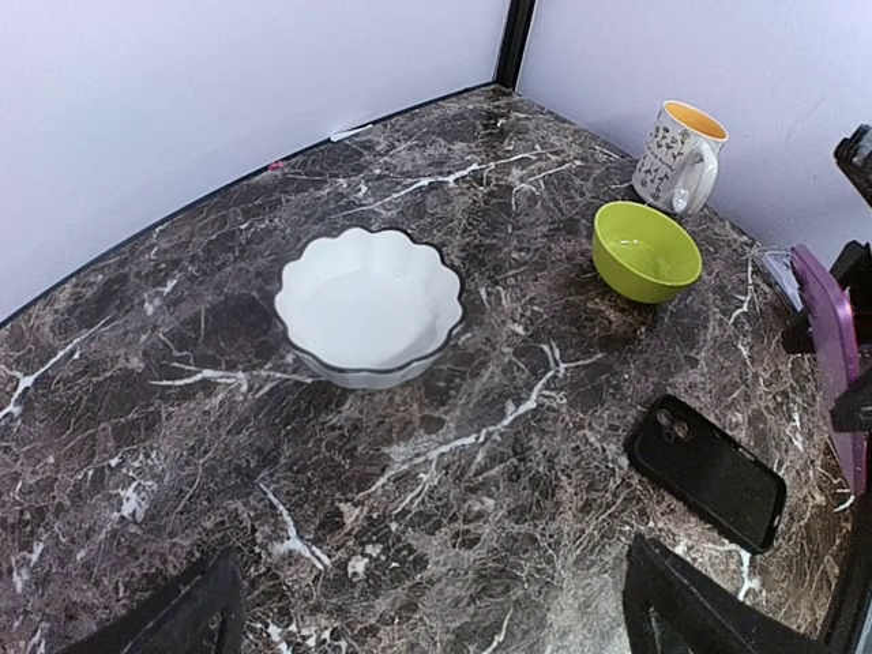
Of the green bowl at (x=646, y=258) and the phone at (x=679, y=448), the fingers are closer to the phone.
